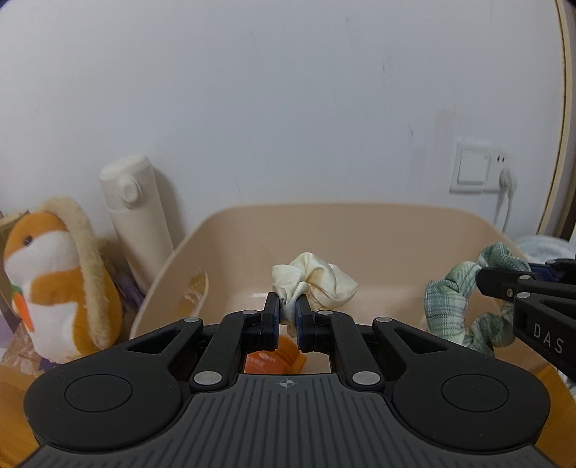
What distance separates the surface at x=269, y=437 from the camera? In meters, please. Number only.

0.042

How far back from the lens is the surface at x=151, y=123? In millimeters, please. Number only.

273

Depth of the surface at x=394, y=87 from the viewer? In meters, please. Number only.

0.291

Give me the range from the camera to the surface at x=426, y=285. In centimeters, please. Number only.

30.6

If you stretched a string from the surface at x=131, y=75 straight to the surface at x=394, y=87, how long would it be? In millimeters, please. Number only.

327

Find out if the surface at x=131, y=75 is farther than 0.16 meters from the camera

yes

